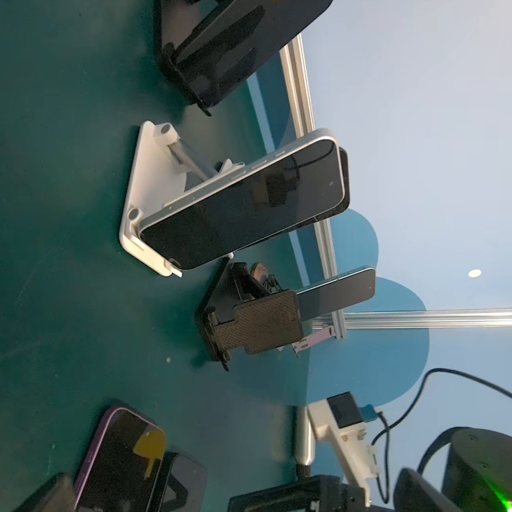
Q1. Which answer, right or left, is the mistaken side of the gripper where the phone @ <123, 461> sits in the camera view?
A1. Right.

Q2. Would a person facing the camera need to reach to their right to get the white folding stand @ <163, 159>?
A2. Yes.

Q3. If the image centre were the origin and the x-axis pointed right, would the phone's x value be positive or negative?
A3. Negative.

